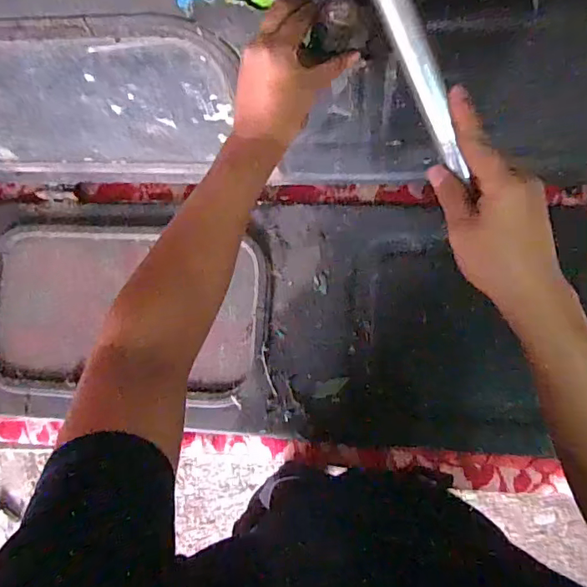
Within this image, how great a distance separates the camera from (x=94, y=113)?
631 mm

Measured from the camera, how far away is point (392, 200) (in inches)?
30.11

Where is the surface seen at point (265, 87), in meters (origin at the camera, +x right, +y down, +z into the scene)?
(-0.024, -0.171, 0.424)

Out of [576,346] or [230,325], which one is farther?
[230,325]

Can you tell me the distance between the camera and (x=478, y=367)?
2.417 ft

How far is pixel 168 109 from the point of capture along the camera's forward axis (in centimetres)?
61.8

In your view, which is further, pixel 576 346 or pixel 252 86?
pixel 252 86

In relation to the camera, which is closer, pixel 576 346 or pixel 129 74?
pixel 576 346

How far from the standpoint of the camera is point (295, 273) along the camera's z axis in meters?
0.77

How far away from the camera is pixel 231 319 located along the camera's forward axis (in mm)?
751

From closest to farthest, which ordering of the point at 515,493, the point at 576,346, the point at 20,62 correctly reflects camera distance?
the point at 576,346, the point at 20,62, the point at 515,493

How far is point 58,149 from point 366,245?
1.521 feet

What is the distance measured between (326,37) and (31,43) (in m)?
0.31

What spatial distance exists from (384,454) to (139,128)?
55.9 cm

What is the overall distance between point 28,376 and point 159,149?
0.42m

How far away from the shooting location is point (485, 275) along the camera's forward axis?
37.5 cm

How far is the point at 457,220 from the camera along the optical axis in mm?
380

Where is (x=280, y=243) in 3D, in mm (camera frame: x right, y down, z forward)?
(-19, -76, 770)

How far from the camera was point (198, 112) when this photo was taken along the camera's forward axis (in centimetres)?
61.7

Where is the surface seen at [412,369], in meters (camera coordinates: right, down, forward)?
(0.176, 0.113, 0.749)

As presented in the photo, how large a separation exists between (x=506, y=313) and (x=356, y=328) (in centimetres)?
38.6

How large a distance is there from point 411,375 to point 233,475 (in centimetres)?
82.4

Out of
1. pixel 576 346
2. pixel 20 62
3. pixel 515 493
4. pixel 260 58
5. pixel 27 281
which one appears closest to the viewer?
pixel 576 346
